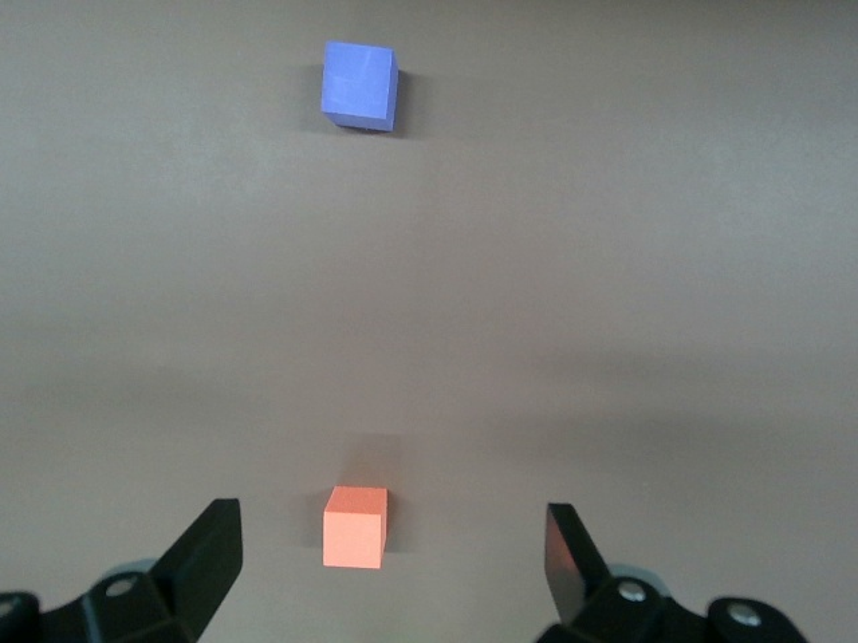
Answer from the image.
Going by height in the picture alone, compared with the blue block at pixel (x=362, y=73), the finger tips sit lower.
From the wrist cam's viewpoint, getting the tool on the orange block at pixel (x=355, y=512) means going down.
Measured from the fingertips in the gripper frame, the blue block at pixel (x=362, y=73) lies 0.047m to the left, 0.243m up and 0.317m forward.
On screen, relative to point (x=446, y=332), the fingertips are lower.
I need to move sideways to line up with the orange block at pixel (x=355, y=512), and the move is 0.065m to the left.
